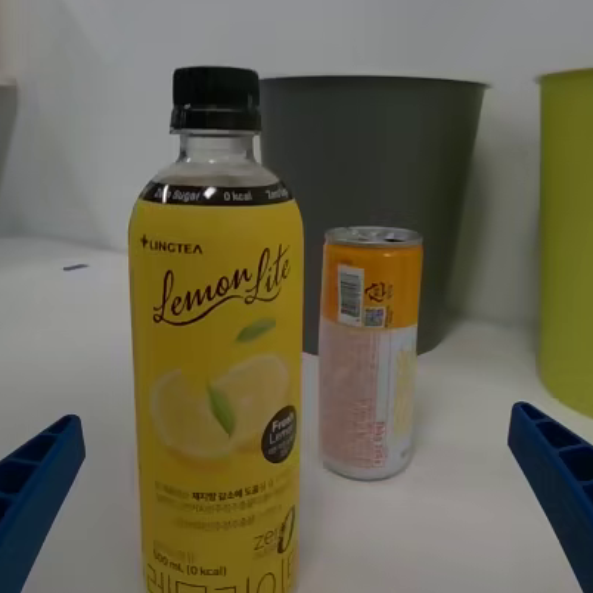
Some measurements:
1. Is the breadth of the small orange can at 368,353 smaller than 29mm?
No
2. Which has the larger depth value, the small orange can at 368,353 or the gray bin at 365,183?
The gray bin
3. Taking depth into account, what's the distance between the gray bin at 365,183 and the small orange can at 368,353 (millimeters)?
About 181mm
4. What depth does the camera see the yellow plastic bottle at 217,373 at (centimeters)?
About 19.0cm
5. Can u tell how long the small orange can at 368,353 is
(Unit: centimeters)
About 13.7cm
